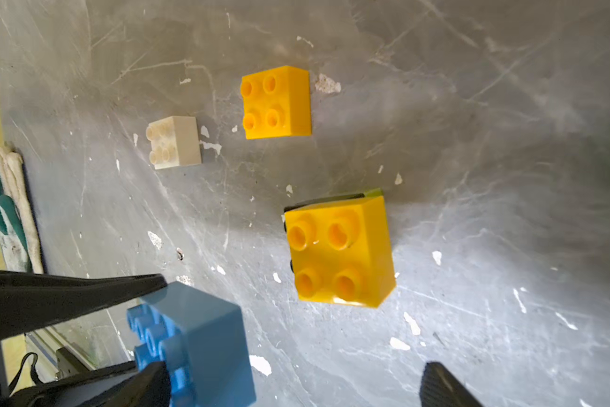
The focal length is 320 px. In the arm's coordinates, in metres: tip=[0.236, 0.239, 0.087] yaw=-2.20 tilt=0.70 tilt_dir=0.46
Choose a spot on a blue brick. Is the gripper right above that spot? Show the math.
Blue brick: pixel (203, 354)
Going straight down, the gripper lands at: (390, 285)
Offset right in the picture ≈ -0.021 m
Offset up in the picture ≈ 0.007 m (measured in the arm's xy plane; from this camera angle, the point appears below the landing spot)
Picture right, in the arm's axes = (cos(yaw), sin(yaw)) = (cos(-2.20), sin(-2.20)) = (-0.589, -0.808)
Picture up, in the arm's axes = (-sin(yaw), cos(yaw)) = (0.808, -0.589)
Move = offset right × picture right + offset up × picture up = -0.021 × (-0.589, -0.808) + 0.007 × (0.808, -0.589) = (0.018, 0.013) m
Target = tip + move = (0.236, 0.239) + (0.018, 0.013) = (0.254, 0.252) m
Length of the move = √(0.018² + 0.013²) = 0.022 m
Lined up (within 0.02 m)? 0.022 ≥ 0.02, so no
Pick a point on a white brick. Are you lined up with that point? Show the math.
White brick: pixel (173, 142)
Going straight down, the gripper lands at: (390, 285)
Offset right in the picture ≈ -0.147 m
Offset up in the picture ≈ 0.065 m
Picture right, in the arm's axes = (cos(yaw), sin(yaw)) = (cos(-2.20), sin(-2.20)) = (-0.589, -0.808)
Picture up, in the arm's axes = (-sin(yaw), cos(yaw)) = (0.808, -0.589)
Move = offset right × picture right + offset up × picture up = -0.147 × (-0.589, -0.808) + 0.065 × (0.808, -0.589) = (0.139, 0.080) m
Target = tip + move = (0.236, 0.239) + (0.139, 0.080) = (0.375, 0.319) m
Length of the move = √(0.139² + 0.080²) = 0.160 m
Lined up (within 0.02 m)? 0.160 ≥ 0.02, so no
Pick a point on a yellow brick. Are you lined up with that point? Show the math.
Yellow brick: pixel (276, 103)
Going straight down, the gripper lands at: (390, 285)
Offset right in the picture ≈ -0.055 m
Offset up in the picture ≈ 0.084 m
Picture right, in the arm's axes = (cos(yaw), sin(yaw)) = (cos(-2.20), sin(-2.20)) = (-0.589, -0.808)
Picture up, in the arm's axes = (-sin(yaw), cos(yaw)) = (0.808, -0.589)
Move = offset right × picture right + offset up × picture up = -0.055 × (-0.589, -0.808) + 0.084 × (0.808, -0.589) = (0.100, -0.005) m
Target = tip + move = (0.236, 0.239) + (0.100, -0.005) = (0.336, 0.234) m
Length of the move = √(0.100² + (-0.005)²) = 0.100 m
Lined up (within 0.02 m)? 0.100 ≥ 0.02, so no
